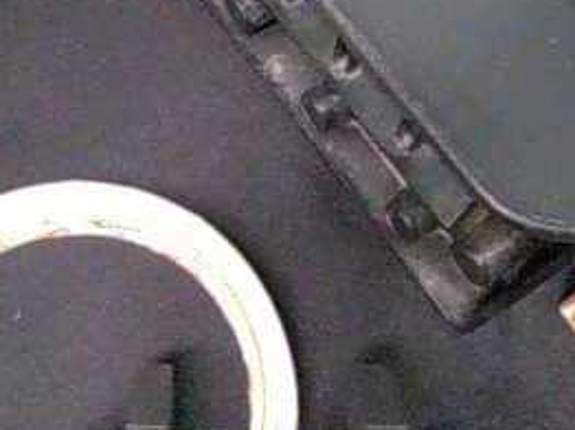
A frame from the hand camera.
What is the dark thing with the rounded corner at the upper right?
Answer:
It looks like a black plastic part with a smooth, flat top and a notched rim, but exactly what it is isn't clear.
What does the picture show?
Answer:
A white ring, partly out of frame, lies on a dark surface near the corner of a black plastic object with a ridged, notched edge.
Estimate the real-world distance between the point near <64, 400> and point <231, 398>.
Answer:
I'd say 35 millimetres.
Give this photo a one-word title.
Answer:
Ring
